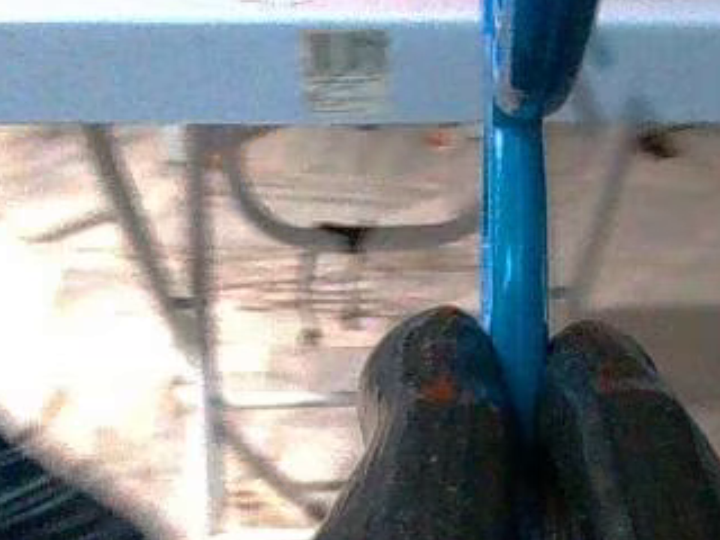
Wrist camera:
Estimate how far from the lens the spot at x=448, y=453 is. [inches] about 2.7 inches
The spot at x=473, y=500 and the spot at x=705, y=37: how much farther off is the second one? [inches] about 11.1 inches
So how far away from us is the spot at x=428, y=343 in this picture? [inches] about 3.5 inches
Is it the spot at x=392, y=75 or the spot at x=685, y=518 that's closer to the camera? the spot at x=685, y=518
